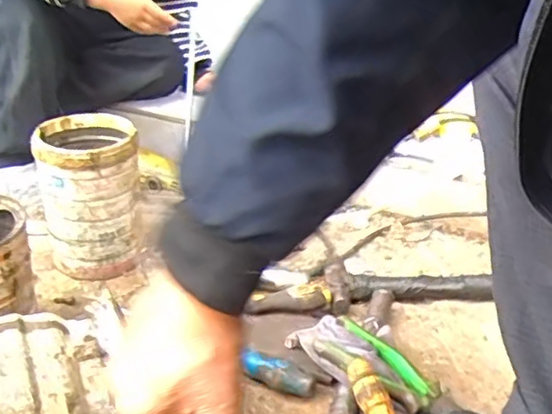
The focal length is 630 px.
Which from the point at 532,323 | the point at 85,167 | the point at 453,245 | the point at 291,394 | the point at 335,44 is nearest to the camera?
the point at 335,44

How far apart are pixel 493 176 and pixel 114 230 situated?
517 millimetres

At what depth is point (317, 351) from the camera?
67.7cm

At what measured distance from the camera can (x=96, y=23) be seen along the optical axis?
1.08m

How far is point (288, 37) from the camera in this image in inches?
12.61

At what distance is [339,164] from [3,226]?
534 mm

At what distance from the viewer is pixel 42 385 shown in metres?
0.51

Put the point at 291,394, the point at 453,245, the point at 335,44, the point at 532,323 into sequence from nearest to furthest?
the point at 335,44
the point at 532,323
the point at 291,394
the point at 453,245

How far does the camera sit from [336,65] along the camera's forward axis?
0.31 meters

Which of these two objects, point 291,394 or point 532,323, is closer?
point 532,323

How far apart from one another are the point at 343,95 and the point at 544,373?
0.32 metres

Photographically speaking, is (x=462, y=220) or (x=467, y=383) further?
(x=462, y=220)

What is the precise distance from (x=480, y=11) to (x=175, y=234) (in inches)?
7.82

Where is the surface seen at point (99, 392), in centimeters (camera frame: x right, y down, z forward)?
(-15.2, 16.0, 54.0)

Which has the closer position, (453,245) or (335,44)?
(335,44)

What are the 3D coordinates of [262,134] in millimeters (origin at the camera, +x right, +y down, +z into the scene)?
(-7, -37, 324)

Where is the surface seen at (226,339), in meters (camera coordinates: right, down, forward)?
(-0.029, 0.078, 0.369)

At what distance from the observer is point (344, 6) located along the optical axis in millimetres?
301

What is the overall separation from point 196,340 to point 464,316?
54.2cm

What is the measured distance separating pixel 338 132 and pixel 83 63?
2.890 feet

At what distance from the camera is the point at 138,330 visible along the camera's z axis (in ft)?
1.28

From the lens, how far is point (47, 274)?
0.87m

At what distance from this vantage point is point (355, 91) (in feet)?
1.03
